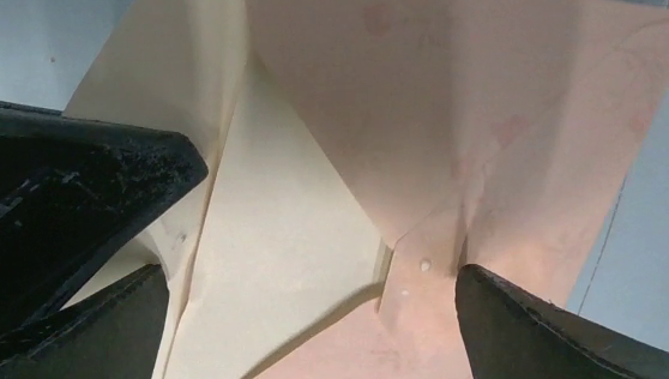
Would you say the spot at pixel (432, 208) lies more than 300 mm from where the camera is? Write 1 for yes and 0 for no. 0
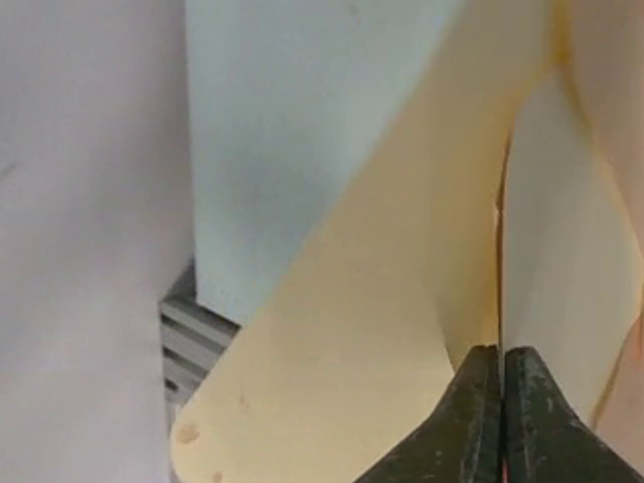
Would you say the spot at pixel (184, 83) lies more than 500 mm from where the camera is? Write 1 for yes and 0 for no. 1
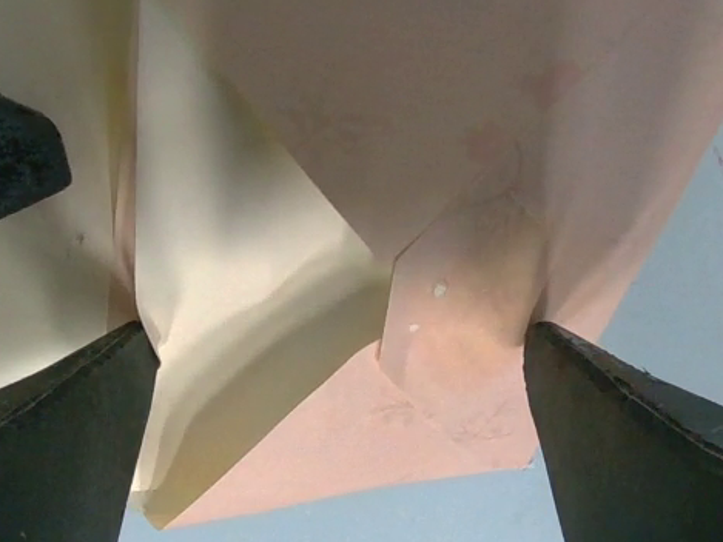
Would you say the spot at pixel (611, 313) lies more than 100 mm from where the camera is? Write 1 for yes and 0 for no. 1
